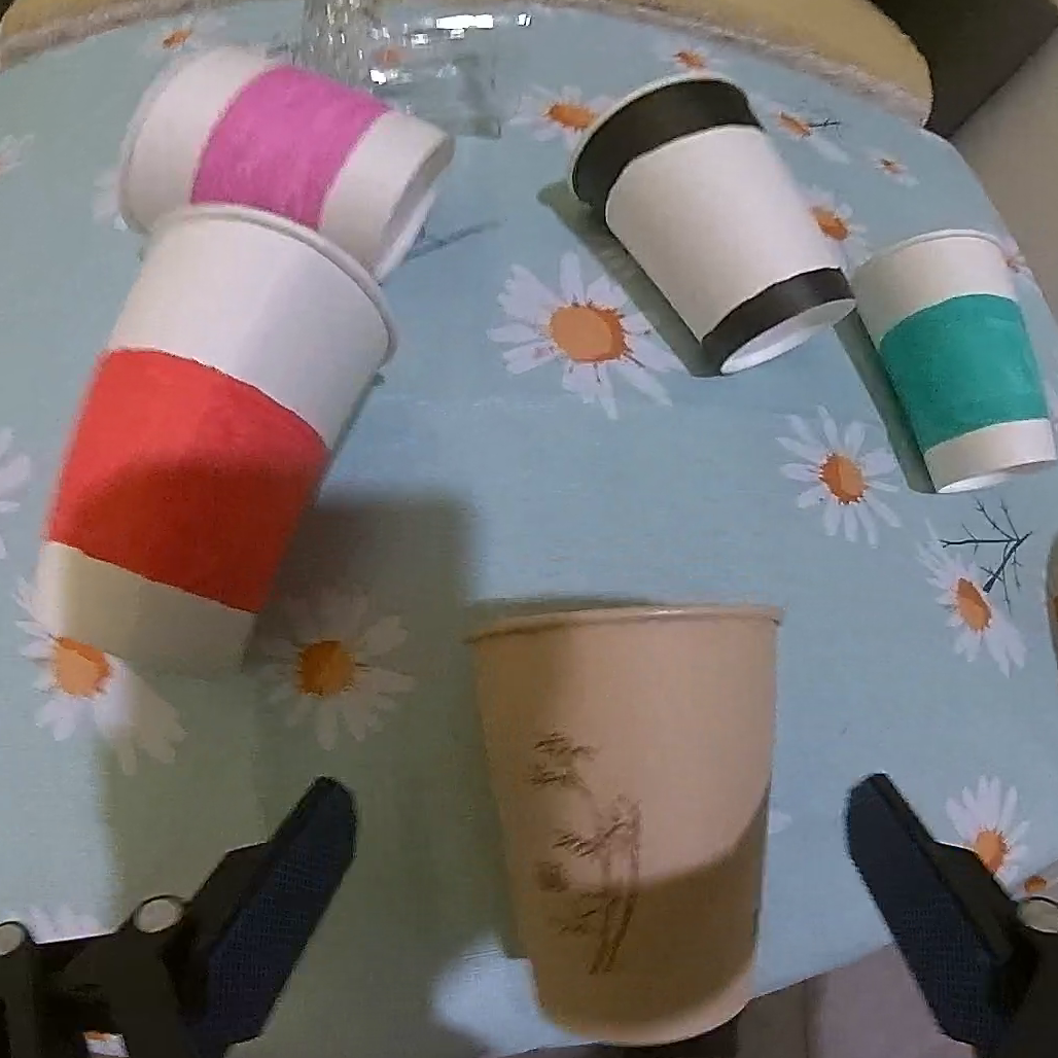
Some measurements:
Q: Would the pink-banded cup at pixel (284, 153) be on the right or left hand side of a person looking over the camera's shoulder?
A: Left
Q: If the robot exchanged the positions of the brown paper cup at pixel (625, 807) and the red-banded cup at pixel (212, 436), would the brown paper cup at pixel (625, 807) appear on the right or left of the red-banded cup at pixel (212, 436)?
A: Left
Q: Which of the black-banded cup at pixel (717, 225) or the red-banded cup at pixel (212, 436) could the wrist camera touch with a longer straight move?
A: The black-banded cup
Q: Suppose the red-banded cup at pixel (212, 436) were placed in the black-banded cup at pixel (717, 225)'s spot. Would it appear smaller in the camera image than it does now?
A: Yes
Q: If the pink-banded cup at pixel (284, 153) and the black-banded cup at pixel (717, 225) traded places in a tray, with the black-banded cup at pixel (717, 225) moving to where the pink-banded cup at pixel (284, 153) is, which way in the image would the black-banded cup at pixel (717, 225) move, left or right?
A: Left
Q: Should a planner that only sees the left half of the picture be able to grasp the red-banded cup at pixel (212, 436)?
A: Yes
